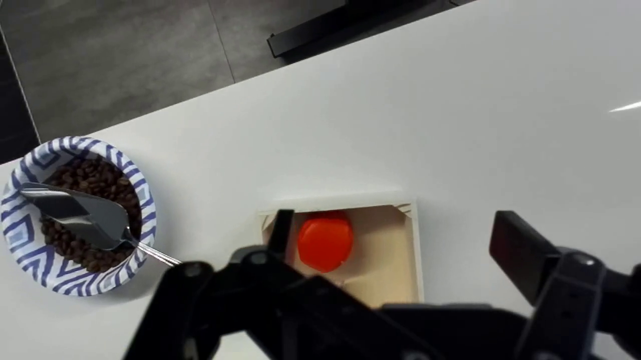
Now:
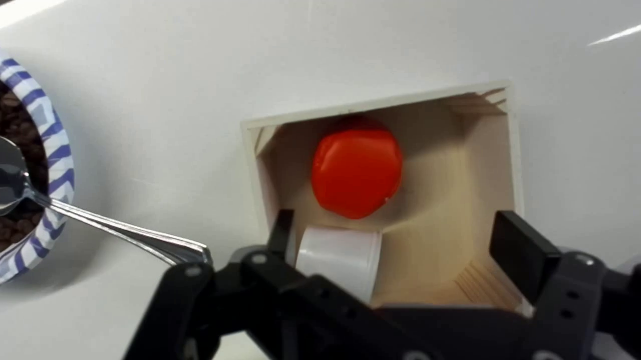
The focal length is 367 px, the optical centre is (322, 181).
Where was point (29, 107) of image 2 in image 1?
[137, 189]
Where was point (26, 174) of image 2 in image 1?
[128, 227]
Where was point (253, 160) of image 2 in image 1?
[260, 233]
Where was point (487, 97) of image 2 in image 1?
[399, 208]
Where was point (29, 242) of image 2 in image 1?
[124, 268]
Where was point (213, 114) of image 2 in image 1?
[242, 194]
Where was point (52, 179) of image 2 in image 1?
[143, 231]
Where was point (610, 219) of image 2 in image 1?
[508, 287]
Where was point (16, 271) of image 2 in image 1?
[114, 285]
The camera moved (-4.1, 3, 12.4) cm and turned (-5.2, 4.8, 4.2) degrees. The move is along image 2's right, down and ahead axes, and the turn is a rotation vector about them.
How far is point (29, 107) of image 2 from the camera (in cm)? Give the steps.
Match in image 1: (137, 189)
Lens distortion: small
Without the rotation = (137, 189) rotated by (5.2, -4.8, -4.2) degrees = (96, 171)
Parallax in x = 96 - 29 = 67 px
Pixels from centre = 96 - 322 = -226 px
Depth = (focal length * move right - pixels from centre * move ahead) / parallax = (367 * (-4.1) - (-226) * 12.4) / 67 = (-1504.7 - (-2802.4)) / 67 = 1297.7 / 67 = 19.4 cm
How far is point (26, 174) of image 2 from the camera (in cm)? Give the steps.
Match in image 1: (128, 227)
Lens distortion: small
Without the rotation = (128, 227) rotated by (5.2, -4.8, -4.2) degrees = (92, 211)
Parallax in x = 92 - 26 = 66 px
Pixels from centre = 92 - 322 = -230 px
Depth = (focal length * move right - pixels from centre * move ahead) / parallax = (367 * (-4.1) - (-230) * 12.4) / 66 = (-1504.7 - (-2852)) / 66 = 1347.3 / 66 = 20.4 cm
